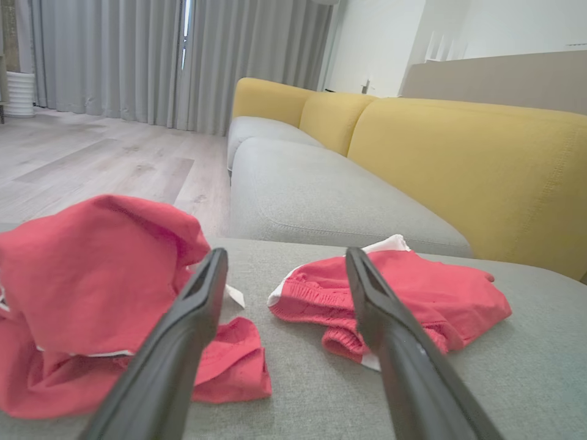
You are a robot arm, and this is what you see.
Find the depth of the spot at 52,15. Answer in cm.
269.4 centimeters.
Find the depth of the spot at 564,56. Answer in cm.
94.0 centimeters.
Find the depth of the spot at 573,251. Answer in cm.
72.2 centimeters.
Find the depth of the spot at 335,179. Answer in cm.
90.1 centimeters.
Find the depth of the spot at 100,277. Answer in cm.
15.8 centimeters.
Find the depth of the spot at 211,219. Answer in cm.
132.1 centimeters.
